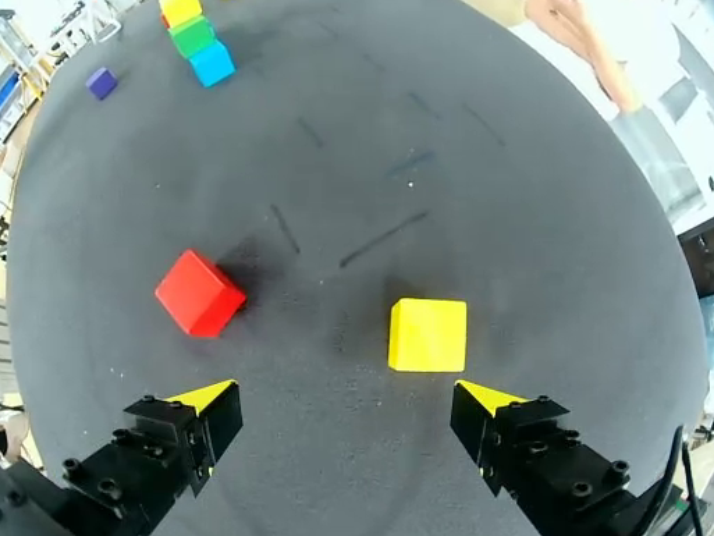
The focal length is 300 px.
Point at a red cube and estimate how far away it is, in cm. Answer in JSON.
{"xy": [198, 294], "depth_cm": 12.1}
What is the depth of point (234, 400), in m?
0.09
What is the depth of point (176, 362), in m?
0.14
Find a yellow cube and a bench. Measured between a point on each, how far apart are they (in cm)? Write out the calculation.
Yellow cube: pixel (427, 336), depth ≈ 11.8 cm
Bench: pixel (350, 141), depth ≈ 17.4 cm
Offset in the image plane ≈ 11.7 cm
Depth offset = 17.4 − 11.8 = 5.6 cm
Straight-line distance = √(offset in the image plane² + depth offset²) = √(11.7² + 5.6²) = 13.0 cm
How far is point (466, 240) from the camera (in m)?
0.16
